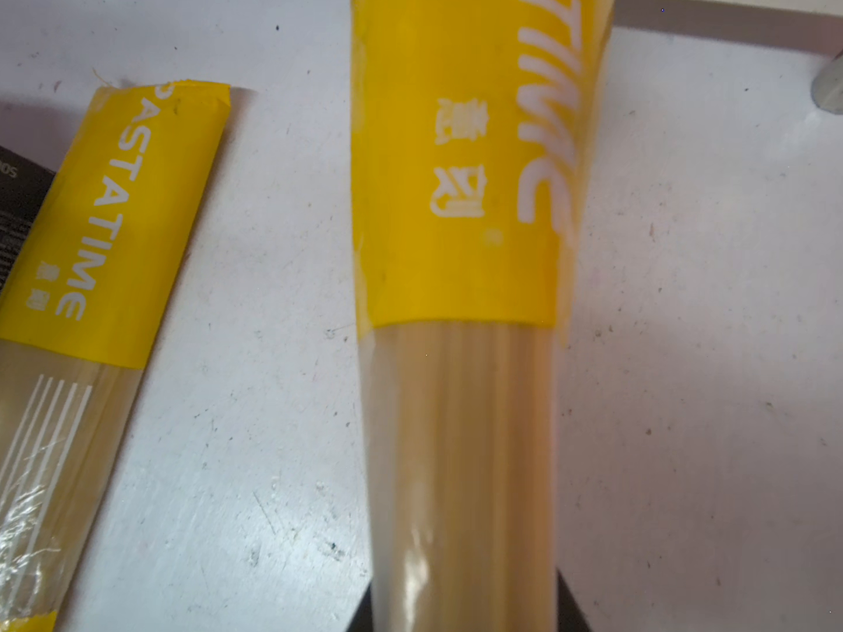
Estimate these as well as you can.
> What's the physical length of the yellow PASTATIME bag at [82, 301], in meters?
Roughly 0.136 m.
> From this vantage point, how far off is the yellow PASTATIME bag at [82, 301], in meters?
I'd say 0.189 m.
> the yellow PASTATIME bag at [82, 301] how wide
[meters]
My estimate is 0.073 m.
